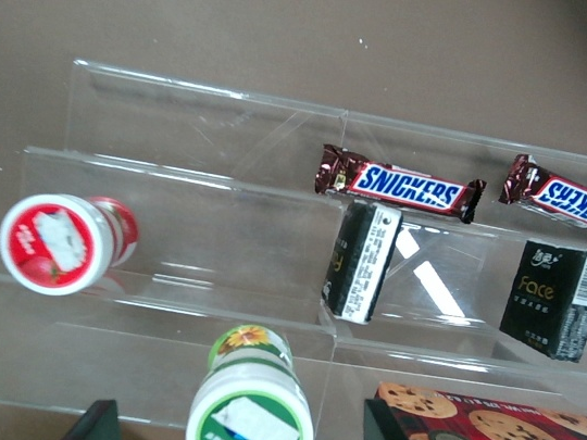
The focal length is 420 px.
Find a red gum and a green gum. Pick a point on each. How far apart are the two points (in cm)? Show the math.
Red gum: at (63, 244), depth ~ 22.1 cm
Green gum: at (248, 425), depth ~ 17.5 cm
Gap across the image ~ 12.7 cm
Depth gap = 22.1 - 17.5 = 4.6 cm
Distance = sqrt(gap across the image**2 + depth gap**2) = sqrt(12.7**2 + 4.6**2) = 13.5 cm
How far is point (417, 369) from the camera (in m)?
0.270
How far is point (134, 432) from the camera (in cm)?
42.1
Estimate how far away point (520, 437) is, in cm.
22.2
